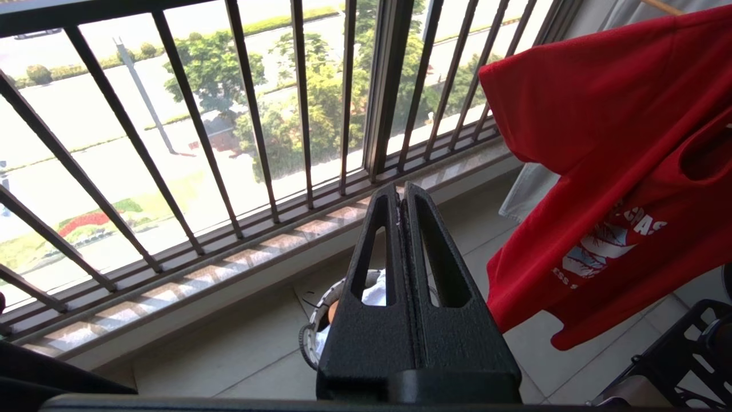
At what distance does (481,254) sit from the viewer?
1694mm

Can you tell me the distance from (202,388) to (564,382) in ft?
4.309

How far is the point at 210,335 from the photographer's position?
1416 millimetres

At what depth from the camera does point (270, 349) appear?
139.6 cm

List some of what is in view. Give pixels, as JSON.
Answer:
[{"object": "garment", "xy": [601, 143]}]

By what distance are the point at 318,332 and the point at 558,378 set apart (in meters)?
0.926

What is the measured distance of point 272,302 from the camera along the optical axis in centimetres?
150.7

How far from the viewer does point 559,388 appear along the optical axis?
1341 mm

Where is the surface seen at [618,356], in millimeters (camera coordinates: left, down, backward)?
(-965, 560, -1392)

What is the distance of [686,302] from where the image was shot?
1.485m

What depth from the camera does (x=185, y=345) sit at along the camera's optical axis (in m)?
1.383

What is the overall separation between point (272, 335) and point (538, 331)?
1051mm

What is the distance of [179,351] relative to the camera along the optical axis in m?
1.371

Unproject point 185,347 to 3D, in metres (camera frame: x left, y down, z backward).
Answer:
(0.672, 0.517, -1.381)

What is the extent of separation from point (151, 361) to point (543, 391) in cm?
143.5
